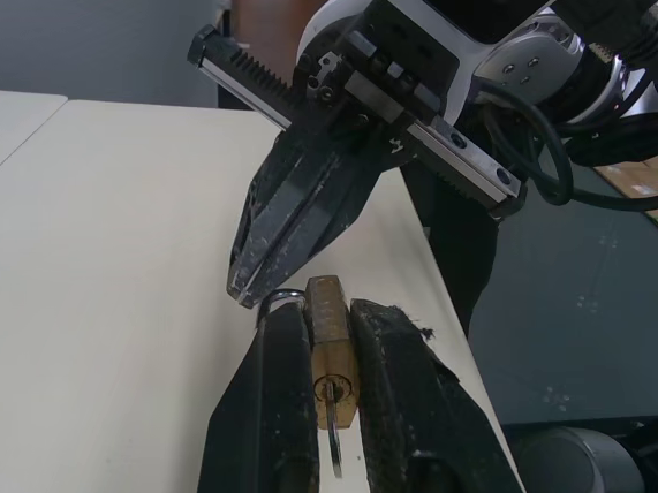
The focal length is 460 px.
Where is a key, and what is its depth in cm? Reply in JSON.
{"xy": [333, 425], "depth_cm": 8.7}
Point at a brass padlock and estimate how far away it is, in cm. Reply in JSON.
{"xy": [331, 353], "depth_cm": 8.8}
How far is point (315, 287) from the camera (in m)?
0.106
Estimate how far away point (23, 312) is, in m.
0.275
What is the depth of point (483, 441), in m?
0.062
